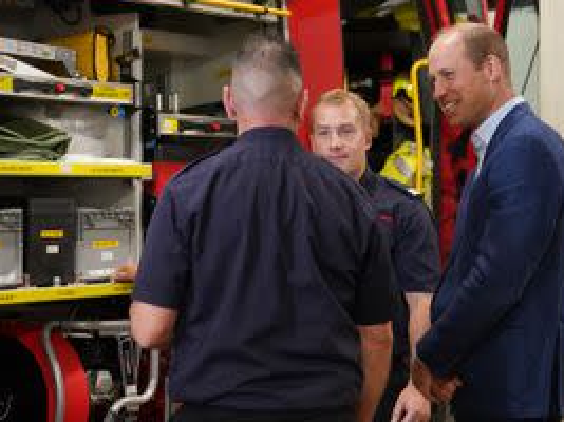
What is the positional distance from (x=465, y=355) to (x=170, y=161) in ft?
6.34

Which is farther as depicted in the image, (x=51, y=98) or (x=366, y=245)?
(x=51, y=98)

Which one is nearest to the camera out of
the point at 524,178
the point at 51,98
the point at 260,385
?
the point at 260,385

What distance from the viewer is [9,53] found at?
499 centimetres

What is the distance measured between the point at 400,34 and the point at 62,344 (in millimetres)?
3239

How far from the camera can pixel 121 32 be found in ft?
17.9

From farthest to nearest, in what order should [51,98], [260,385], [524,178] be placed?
[51,98], [524,178], [260,385]

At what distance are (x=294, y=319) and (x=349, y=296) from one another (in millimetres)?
216

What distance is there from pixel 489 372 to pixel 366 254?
823mm

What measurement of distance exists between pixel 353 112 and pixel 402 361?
913mm

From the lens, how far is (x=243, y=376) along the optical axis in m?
3.23

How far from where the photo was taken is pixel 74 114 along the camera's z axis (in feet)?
17.2

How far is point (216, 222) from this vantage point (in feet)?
10.8

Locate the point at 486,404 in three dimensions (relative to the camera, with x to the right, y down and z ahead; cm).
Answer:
(59, 56, 412)

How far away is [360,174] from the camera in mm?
5114

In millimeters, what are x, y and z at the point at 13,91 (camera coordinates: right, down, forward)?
(-938, -418, 4749)

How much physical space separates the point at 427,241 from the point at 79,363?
137 cm

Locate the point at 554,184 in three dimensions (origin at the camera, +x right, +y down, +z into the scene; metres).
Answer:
(0.78, -0.08, 4.02)

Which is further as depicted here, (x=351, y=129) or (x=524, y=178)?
(x=351, y=129)

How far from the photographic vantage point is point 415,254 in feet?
16.6

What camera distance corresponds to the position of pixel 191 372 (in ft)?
10.8

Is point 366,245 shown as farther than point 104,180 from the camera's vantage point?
No

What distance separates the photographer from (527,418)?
13.3ft
